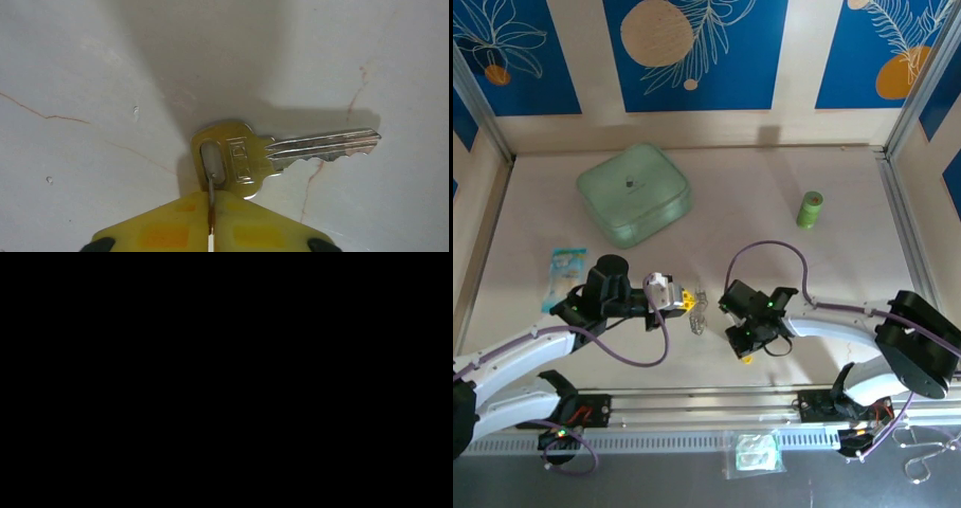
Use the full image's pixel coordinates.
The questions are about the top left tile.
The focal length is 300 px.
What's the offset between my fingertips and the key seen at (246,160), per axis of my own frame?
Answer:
1.1 cm to the right; 1.6 cm up; 0.4 cm forward
